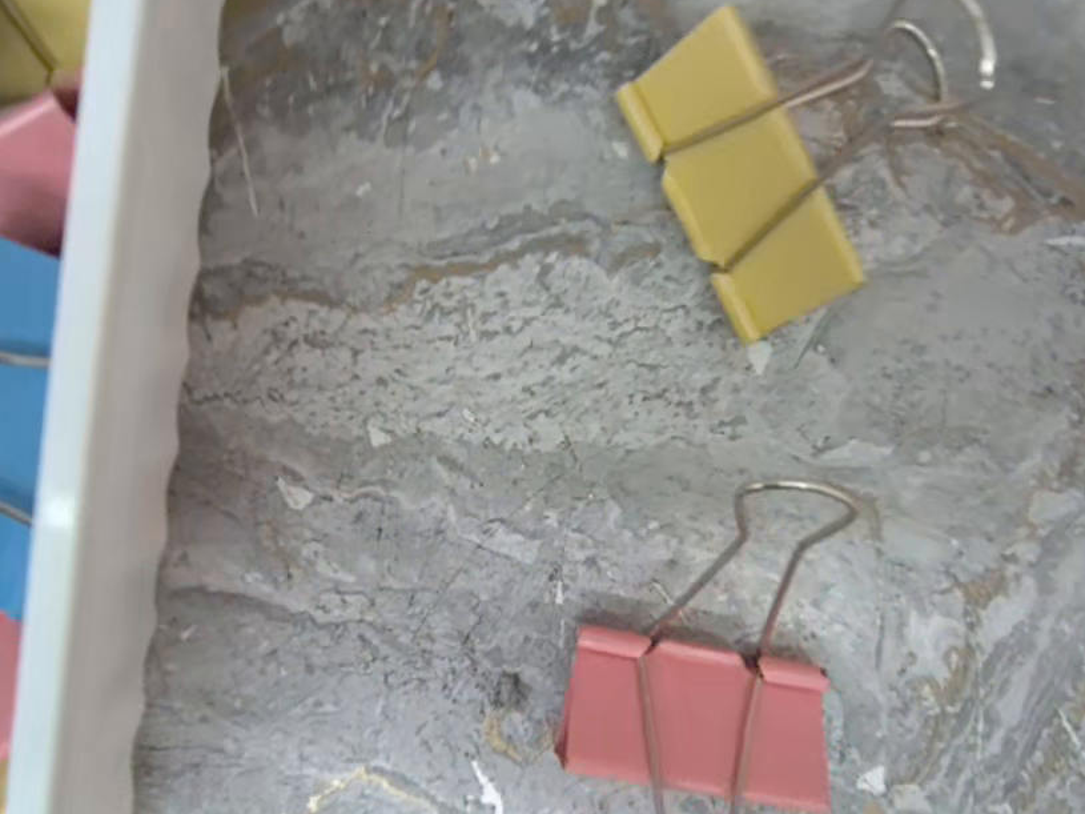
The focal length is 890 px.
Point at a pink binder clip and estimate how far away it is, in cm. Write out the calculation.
Location: (682, 716)
Edges: (562, 722), (824, 750)
Span in the image = √((824 − 562)² + (750 − 722)²) = 263 px
Real span ≈ 5.2 cm
Distance from the camera = focal length × real span ÷ span in the image = 890 × 5.2 ÷ 263 = 17.6 cm
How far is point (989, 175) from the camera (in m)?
0.179
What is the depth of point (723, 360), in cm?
17.9
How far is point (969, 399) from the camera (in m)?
0.183
